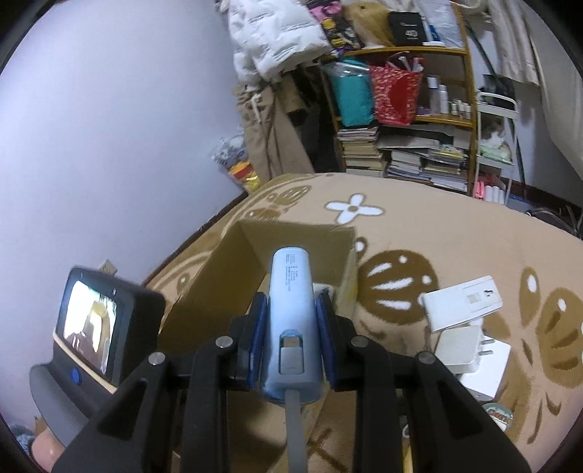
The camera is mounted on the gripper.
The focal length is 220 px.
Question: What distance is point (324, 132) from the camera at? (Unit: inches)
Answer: 42.9 in

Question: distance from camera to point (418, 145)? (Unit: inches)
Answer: 32.6 in

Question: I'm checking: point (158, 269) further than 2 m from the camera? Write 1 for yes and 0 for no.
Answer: 0

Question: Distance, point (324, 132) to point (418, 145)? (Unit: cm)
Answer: 49.5 cm

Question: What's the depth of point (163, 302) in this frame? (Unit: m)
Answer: 0.110 m

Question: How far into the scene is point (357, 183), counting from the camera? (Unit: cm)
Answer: 46.0 cm

